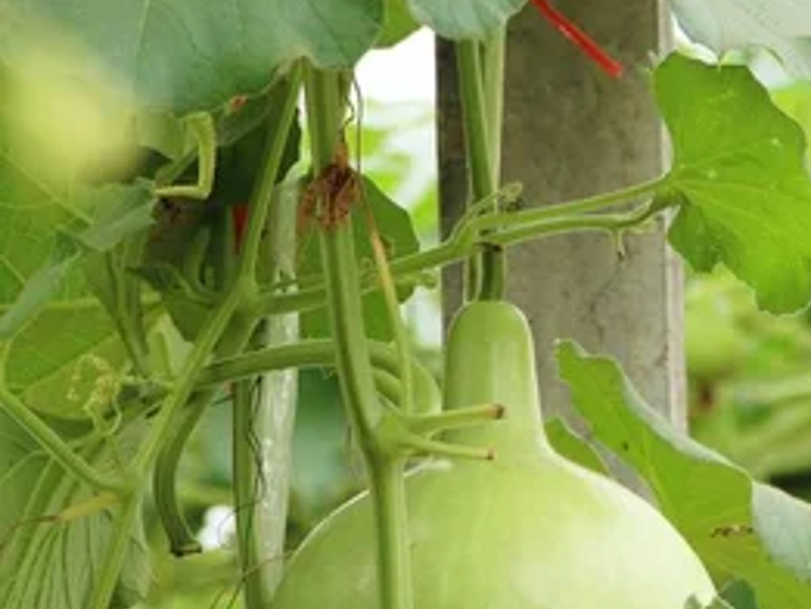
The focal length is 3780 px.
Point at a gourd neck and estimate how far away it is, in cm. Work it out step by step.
Position in the image: (495, 377)
Endpoints: (476, 299), (511, 452)
Apparent size = √((511 − 476)² + (452 − 299)²) = 157 px
Physical size ≈ 6.9 cm
Depth = focal length × physical size ÷ apparent size = 3780 × 6.9 ÷ 157 = 166.1 cm
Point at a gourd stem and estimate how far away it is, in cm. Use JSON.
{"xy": [389, 548], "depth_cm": 150.4}
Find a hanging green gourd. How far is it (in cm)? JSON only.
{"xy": [495, 607], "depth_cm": 152.4}
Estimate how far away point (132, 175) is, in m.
1.69
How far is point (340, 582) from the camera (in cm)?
154.7
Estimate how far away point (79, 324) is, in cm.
189.0
